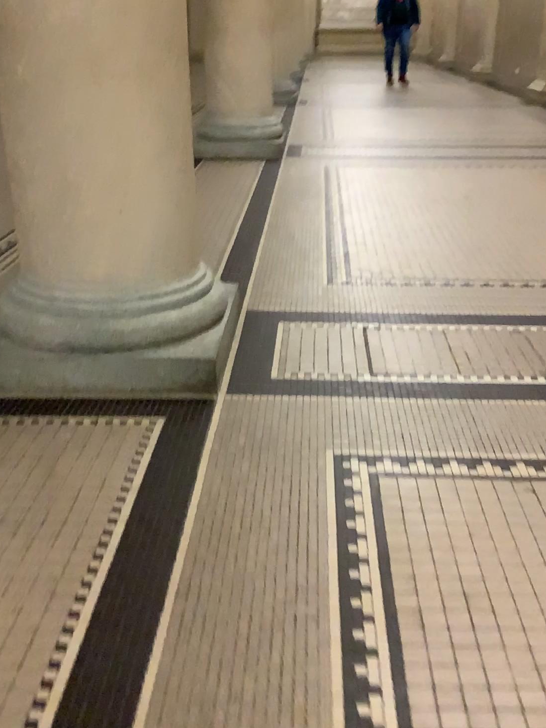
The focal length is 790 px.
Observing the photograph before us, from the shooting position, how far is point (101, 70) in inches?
79.9

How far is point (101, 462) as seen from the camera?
192 centimetres

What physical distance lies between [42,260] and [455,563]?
1418 mm

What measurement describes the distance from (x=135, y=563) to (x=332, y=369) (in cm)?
102

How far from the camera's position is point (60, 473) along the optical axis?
6.17ft

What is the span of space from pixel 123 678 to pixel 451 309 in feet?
6.51

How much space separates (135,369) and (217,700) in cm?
114

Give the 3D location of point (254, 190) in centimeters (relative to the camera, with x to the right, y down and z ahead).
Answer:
(-11, -103, 469)

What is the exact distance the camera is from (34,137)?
2115mm

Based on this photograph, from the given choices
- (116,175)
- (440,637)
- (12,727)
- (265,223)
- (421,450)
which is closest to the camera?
(12,727)

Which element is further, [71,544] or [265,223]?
[265,223]

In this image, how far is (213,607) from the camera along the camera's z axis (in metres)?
1.45

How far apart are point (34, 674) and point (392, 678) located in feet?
1.90

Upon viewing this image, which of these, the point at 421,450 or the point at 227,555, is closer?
the point at 227,555

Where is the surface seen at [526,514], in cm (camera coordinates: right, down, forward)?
(55, 33, 172)

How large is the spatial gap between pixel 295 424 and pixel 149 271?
0.63 metres

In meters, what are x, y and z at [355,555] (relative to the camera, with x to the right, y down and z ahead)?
(0.16, 0.38, 1.59)

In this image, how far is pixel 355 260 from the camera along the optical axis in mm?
3503

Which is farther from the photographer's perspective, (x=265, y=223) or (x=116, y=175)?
(x=265, y=223)

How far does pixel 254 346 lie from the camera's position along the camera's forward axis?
2.58 metres

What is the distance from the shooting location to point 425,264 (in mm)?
3468

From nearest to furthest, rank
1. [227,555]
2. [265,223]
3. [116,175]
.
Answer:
[227,555] → [116,175] → [265,223]

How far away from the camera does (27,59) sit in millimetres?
2029
